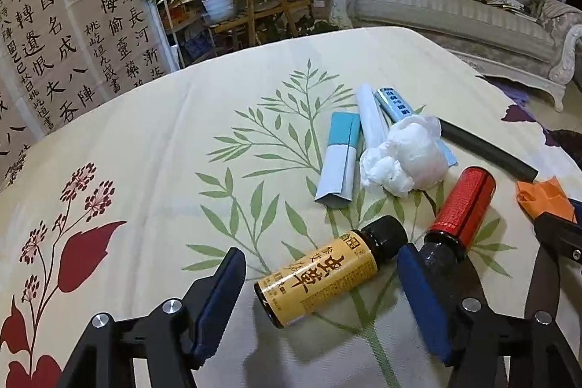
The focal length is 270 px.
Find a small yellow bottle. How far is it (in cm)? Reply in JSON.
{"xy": [317, 284], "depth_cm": 10.5}
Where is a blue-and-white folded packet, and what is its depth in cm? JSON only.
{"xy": [339, 161], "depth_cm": 16.1}
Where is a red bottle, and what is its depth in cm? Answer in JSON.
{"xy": [463, 214], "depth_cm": 11.7}
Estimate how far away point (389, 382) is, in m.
0.090
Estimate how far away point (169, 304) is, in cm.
7.0
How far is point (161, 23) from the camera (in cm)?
82.3
